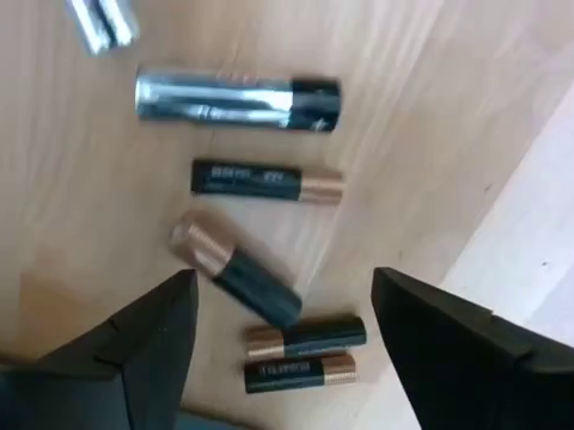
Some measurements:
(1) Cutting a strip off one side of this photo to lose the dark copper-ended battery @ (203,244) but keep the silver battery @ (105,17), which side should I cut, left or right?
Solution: Right.
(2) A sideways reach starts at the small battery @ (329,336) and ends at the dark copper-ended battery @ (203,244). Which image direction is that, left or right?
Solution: Left.
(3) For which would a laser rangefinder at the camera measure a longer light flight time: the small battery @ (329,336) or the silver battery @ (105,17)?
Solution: The small battery.
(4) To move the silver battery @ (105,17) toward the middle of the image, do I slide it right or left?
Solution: Right.
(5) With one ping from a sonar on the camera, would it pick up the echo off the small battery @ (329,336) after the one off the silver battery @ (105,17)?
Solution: Yes.
